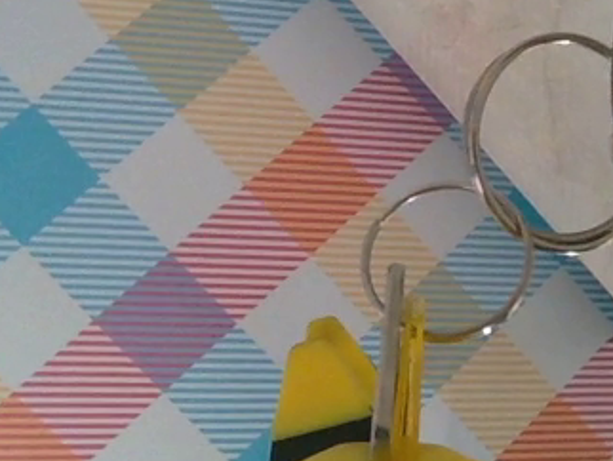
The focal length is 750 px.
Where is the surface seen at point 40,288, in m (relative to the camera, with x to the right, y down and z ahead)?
(-0.226, 0.049, 0.667)

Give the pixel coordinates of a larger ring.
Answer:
(558, 143)

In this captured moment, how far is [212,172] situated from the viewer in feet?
2.240

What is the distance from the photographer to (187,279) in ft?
2.226

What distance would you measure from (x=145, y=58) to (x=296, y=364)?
1.569ft

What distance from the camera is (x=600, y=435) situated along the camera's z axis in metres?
0.711

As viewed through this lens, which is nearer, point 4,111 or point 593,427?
point 4,111

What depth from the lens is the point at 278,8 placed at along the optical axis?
0.692 meters

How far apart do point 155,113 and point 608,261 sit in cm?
40.8

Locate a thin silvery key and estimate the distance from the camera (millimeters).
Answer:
(391,381), 90 millimeters

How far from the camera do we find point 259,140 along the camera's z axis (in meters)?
0.687

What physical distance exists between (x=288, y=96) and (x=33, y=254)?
262mm

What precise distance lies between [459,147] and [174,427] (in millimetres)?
364

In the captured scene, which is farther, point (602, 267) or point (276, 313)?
point (276, 313)

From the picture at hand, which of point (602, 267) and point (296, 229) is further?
point (296, 229)

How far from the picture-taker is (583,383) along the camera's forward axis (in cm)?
71.1

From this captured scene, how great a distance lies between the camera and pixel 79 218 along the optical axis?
67.1 centimetres

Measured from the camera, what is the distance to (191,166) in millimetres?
681

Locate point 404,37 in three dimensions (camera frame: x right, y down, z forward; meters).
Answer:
(0.076, -0.149, 0.568)
